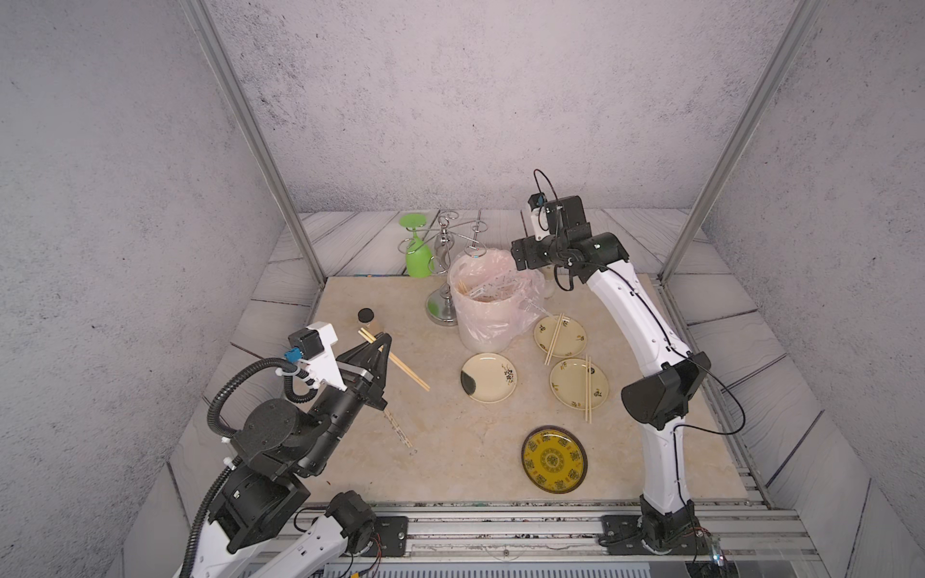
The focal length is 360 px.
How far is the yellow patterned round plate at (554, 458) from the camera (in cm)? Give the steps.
Physical size ≈ 14.8 cm
Edge pixels: (532, 480), (576, 436)
Size in the image = √((576 - 532)² + (480 - 436)²) = 62 px
Distance = focal length · physical size / size in the image = 360 · 14.8 / 62 = 85.9 cm
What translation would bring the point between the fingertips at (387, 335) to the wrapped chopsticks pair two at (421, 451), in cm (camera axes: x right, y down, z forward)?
0.7, 30.2, 30.9
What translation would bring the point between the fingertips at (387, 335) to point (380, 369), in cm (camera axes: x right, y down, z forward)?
-0.6, 4.9, -2.1
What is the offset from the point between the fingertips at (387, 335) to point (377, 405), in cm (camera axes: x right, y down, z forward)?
0.1, 9.0, -6.3
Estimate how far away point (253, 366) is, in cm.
36.6
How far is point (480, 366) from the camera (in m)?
1.00
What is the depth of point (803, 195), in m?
0.74
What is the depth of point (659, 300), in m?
1.19
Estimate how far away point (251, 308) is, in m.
0.89
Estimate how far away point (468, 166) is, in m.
0.98
